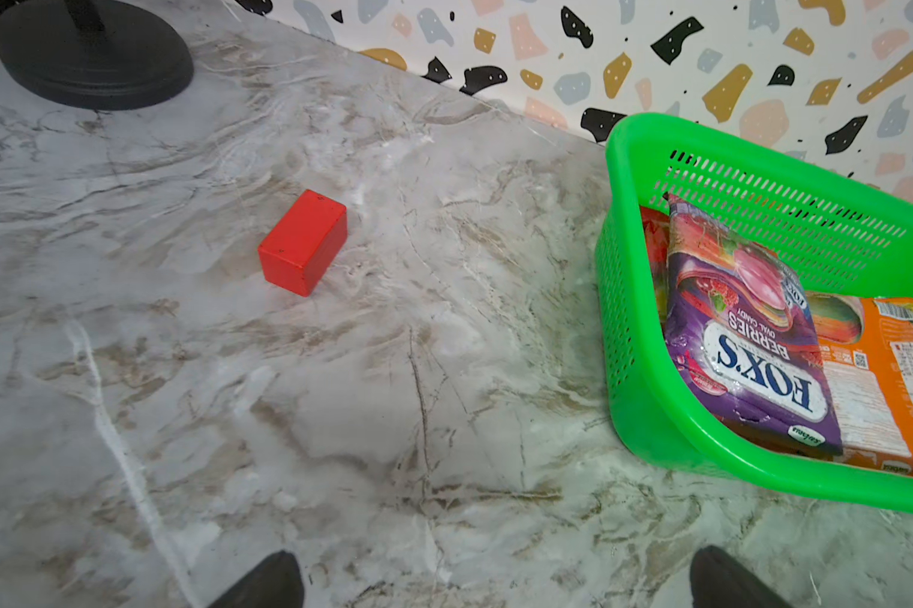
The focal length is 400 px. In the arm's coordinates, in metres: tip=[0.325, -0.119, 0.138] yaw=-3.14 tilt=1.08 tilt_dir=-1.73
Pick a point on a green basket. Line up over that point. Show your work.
Green basket: pixel (867, 245)
Going straight down, the gripper lands at: (417, 602)
Gap right in the image ≈ 0.363 m
Gap up in the image ≈ 0.258 m
Image right, in the arm's axes = (cos(yaw), sin(yaw)) = (cos(-3.14), sin(-3.14)) = (-1.000, -0.002)
Image up, in the arm's axes = (-sin(yaw), cos(yaw)) = (0.002, -1.000)
Move = gap right × image right + gap up × image up = 0.363 × (-1.000, -0.002) + 0.258 × (0.002, -1.000) = (-0.362, -0.259) m
Target = tip + move = (0.325, -0.119) + (-0.362, -0.259) = (-0.037, -0.378) m
Length of the move = √((-0.362)² + (-0.259)²) = 0.445 m
Already lined up (within 0.02 m)? 0.445 ≥ 0.02, so no
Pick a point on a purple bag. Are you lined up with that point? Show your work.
Purple bag: pixel (739, 322)
Going straight down, the gripper lands at: (417, 602)
Gap right in the image ≈ 0.168 m
Gap up in the image ≈ 0.134 m
Image right, in the arm's axes = (cos(yaw), sin(yaw)) = (cos(-3.14), sin(-3.14)) = (-1.000, -0.002)
Image up, in the arm's axes = (-sin(yaw), cos(yaw)) = (0.002, -1.000)
Move = gap right × image right + gap up × image up = 0.168 × (-1.000, -0.002) + 0.134 × (0.002, -1.000) = (-0.168, -0.134) m
Target = tip + move = (0.325, -0.119) + (-0.168, -0.134) = (0.157, -0.253) m
Length of the move = √((-0.168)² + (-0.134)²) = 0.215 m
Lined up (within 0.02 m)? 0.215 ≥ 0.02, so no
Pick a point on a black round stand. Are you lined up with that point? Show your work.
Black round stand: pixel (91, 53)
Going straight down, the gripper lands at: (417, 602)
Gap right in the image ≈ -0.262 m
Gap up in the image ≈ 0.303 m
Image right, in the arm's axes = (cos(yaw), sin(yaw)) = (cos(-3.14), sin(-3.14)) = (-1.000, -0.002)
Image up, in the arm's axes = (-sin(yaw), cos(yaw)) = (0.002, -1.000)
Move = gap right × image right + gap up × image up = -0.262 × (-1.000, -0.002) + 0.303 × (0.002, -1.000) = (0.263, -0.302) m
Target = tip + move = (0.325, -0.119) + (0.263, -0.302) = (0.588, -0.421) m
Length of the move = √(0.263² + (-0.302)²) = 0.400 m
Lined up (within 0.02 m)? 0.400 ≥ 0.02, so no
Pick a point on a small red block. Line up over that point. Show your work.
Small red block: pixel (303, 243)
Going straight down, the gripper lands at: (417, 602)
Gap right in the image ≈ -0.091 m
Gap up in the image ≈ 0.170 m
Image right, in the arm's axes = (cos(yaw), sin(yaw)) = (cos(-3.14), sin(-3.14)) = (-1.000, -0.002)
Image up, in the arm's axes = (-sin(yaw), cos(yaw)) = (0.002, -1.000)
Move = gap right × image right + gap up × image up = -0.091 × (-1.000, -0.002) + 0.170 × (0.002, -1.000) = (0.091, -0.170) m
Target = tip + move = (0.325, -0.119) + (0.091, -0.170) = (0.416, -0.289) m
Length of the move = √(0.091² + (-0.170)²) = 0.193 m
Already lined up (within 0.02 m)? 0.193 ≥ 0.02, so no
